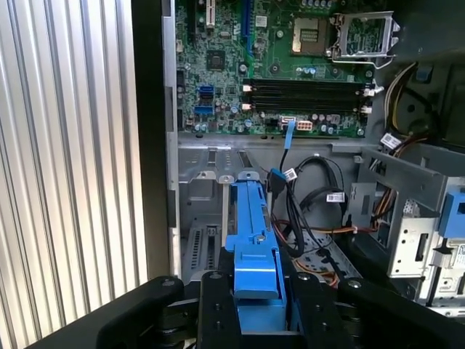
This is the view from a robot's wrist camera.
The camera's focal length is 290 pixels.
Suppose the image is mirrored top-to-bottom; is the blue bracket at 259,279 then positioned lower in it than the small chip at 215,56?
no
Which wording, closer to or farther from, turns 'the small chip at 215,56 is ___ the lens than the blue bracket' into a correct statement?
farther from
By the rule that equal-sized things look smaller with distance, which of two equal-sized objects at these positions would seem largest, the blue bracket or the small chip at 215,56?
the blue bracket
